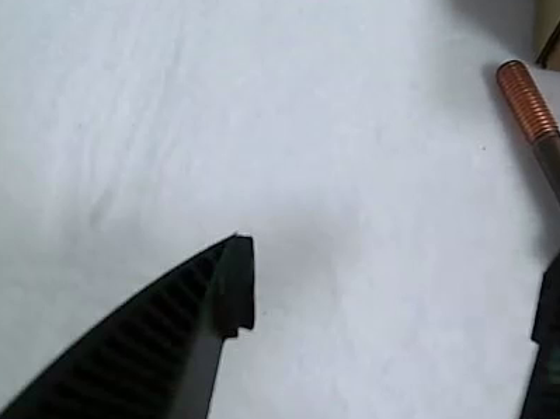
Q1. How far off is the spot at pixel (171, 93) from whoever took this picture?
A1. 8.2 in.

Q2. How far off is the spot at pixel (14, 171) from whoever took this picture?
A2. 7.9 in.

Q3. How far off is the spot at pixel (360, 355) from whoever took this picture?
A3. 6.9 in.

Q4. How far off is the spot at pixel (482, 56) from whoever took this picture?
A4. 8.3 in.

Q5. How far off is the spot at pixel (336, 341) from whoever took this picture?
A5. 7.0 in.

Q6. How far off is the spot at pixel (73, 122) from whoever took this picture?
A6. 8.1 in.

